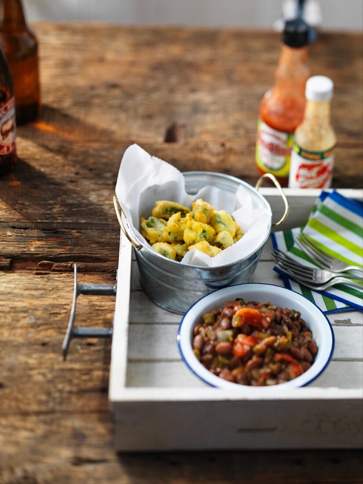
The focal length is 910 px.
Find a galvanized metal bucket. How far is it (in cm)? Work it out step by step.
Position in the image: (186, 277)
Endpoints: (150, 298), (270, 175)
Span in pixels = sqrt((270 - 150)^2 + (298 - 175)^2) = 172 px
Physical span ≈ 15.9 cm
Distance from the camera = focal length * physical span / span in pixels = 910 * 15.9 / 172 = 84.1 cm
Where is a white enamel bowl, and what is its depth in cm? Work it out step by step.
Position in the image: (261, 296)
Endpoints: (178, 330), (332, 331)
Span in pixels = sqrt((332 - 178)^2 + (331 - 330)^2) = 154 px
Physical span ≈ 13.9 cm
Distance from the camera = focal length * physical span / span in pixels = 910 * 13.9 / 154 = 82.1 cm
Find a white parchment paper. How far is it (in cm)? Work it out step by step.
Position in the image: (170, 186)
Endpoints: (119, 173), (264, 238)
Span in pixels = sqrt((264 - 119)^2 + (238 - 173)^2) = 159 px
Physical span ≈ 15.9 cm
Distance from the camera = focal length * physical span / span in pixels = 910 * 15.9 / 159 = 91.0 cm
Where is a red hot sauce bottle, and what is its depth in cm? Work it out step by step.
Position in the image: (283, 105)
Endpoints: (270, 172), (299, 19)
Span in pixels = sqrt((299 - 270)^2 + (172 - 19)^2) = 156 px
Physical span ≈ 17.9 cm
Distance from the camera = focal length * physical span / span in pixels = 910 * 17.9 / 156 = 104.4 cm
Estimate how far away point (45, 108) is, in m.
1.17
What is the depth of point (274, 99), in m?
1.05
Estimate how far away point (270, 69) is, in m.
1.30
